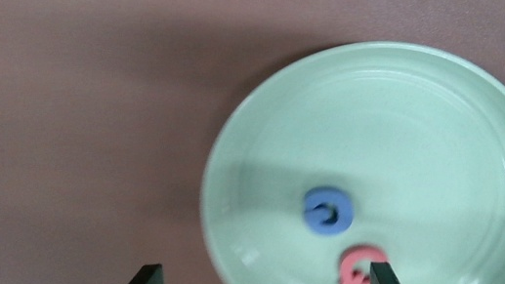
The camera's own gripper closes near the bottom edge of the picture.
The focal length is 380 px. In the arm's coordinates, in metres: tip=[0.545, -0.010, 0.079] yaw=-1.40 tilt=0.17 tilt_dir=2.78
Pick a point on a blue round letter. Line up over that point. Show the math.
Blue round letter: at (326, 210)
Going straight down, the gripper lands at: (283, 197)
Error right in the image: about 0.026 m
Error up in the image: about -0.006 m
Image right, in the arm's axes = (cos(yaw), sin(yaw)) = (cos(-1.40), sin(-1.40)) = (0.170, -0.985)
Image up, in the arm's axes = (-sin(yaw), cos(yaw)) = (0.985, 0.170)
Move = error right * image right + error up * image up = 0.026 * (0.170, -0.985) + (-0.006) * (0.985, 0.170) = (-0.001, -0.027) m
Goal = tip + move = (0.545, -0.010) + (-0.001, -0.027) = (0.544, -0.037) m
Distance to move = sqrt((-0.001)^2 + (-0.027)^2) = 0.027 m
Lined up already (within 0.02 m)? 0.027 >= 0.02, so no
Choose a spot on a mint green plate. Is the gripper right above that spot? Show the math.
Mint green plate: at (485, 112)
Going straight down, the gripper lands at: (283, 197)
Error right in the image: about 0.114 m
Error up in the image: about 0.056 m
Image right, in the arm's axes = (cos(yaw), sin(yaw)) = (cos(-1.40), sin(-1.40)) = (0.170, -0.985)
Image up, in the arm's axes = (-sin(yaw), cos(yaw)) = (0.985, 0.170)
Move = error right * image right + error up * image up = 0.114 * (0.170, -0.985) + 0.056 * (0.985, 0.170) = (0.075, -0.103) m
Goal = tip + move = (0.545, -0.010) + (0.075, -0.103) = (0.620, -0.113) m
Distance to move = sqrt(0.075^2 + (-0.103)^2) = 0.127 m
Lined up (within 0.02 m)? 0.127 >= 0.02, so no
